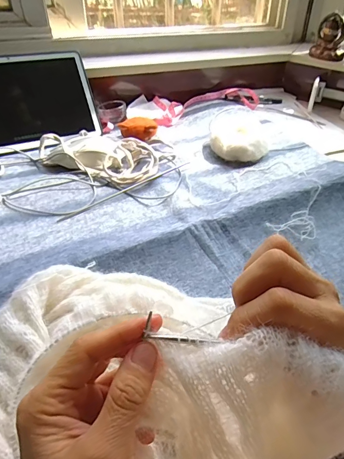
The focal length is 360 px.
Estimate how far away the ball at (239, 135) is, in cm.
64.9
